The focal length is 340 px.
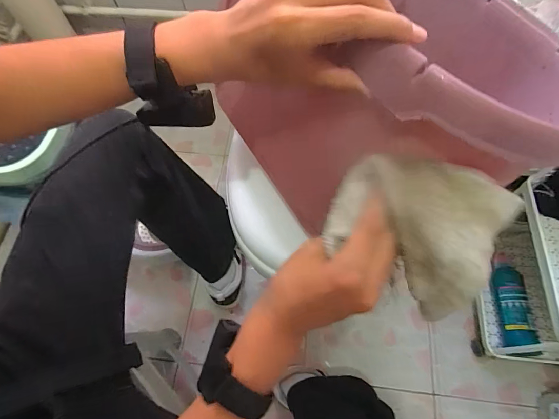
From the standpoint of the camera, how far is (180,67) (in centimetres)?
27.3

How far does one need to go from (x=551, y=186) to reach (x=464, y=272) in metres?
0.567

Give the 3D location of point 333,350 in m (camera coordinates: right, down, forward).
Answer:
(0.133, 0.345, 0.819)

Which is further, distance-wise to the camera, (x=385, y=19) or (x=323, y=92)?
(x=323, y=92)

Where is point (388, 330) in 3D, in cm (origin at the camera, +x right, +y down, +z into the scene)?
(26.7, 29.7, 82.0)

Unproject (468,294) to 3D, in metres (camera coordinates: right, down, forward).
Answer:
(0.148, 0.066, 0.261)

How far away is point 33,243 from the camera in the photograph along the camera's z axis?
1.558ft

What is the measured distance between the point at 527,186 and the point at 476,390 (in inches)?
18.48

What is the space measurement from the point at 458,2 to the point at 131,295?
0.890 m

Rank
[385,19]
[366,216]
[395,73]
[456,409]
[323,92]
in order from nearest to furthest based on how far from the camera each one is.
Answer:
[385,19]
[395,73]
[366,216]
[323,92]
[456,409]

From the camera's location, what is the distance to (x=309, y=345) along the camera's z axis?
841 millimetres

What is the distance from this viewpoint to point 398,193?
251 millimetres

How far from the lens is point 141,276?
2.890 feet

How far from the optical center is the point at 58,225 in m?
0.497

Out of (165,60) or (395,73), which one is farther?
(165,60)

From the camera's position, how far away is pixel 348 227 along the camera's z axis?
263mm

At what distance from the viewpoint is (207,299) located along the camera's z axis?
0.874 m

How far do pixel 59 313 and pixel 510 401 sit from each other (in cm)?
90.9

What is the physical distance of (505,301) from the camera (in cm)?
75.6

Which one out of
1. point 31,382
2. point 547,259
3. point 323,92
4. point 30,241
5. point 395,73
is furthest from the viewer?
point 547,259

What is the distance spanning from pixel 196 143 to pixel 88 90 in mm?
791

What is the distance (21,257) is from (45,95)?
0.284 meters

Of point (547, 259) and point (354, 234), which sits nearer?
point (354, 234)
